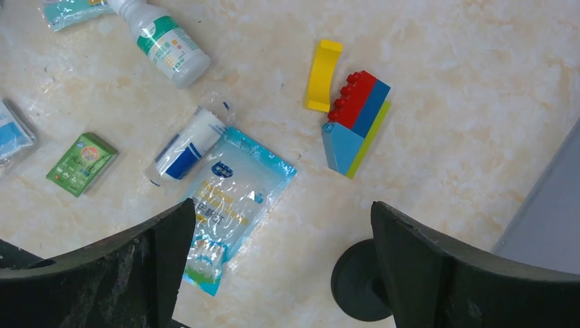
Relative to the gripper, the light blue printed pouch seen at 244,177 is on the left.
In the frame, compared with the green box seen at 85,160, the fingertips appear lower.
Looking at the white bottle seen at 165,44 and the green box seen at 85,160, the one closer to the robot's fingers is the white bottle.
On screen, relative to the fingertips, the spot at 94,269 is lower.
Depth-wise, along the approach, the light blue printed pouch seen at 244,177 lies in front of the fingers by 128mm.
